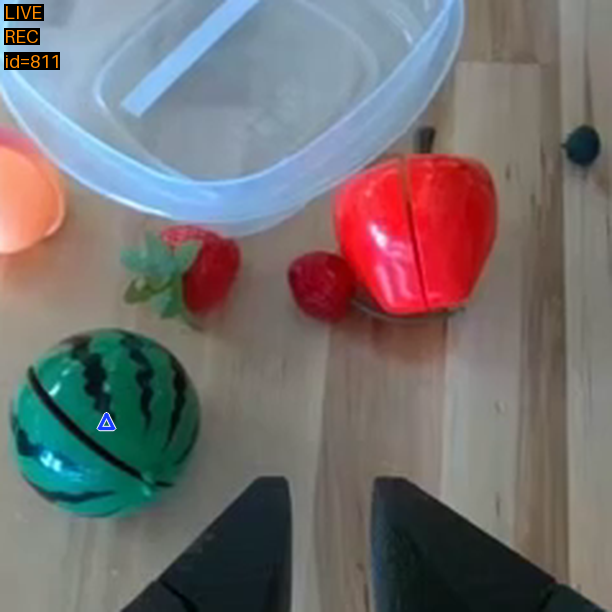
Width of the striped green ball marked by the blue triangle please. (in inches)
~2.3in
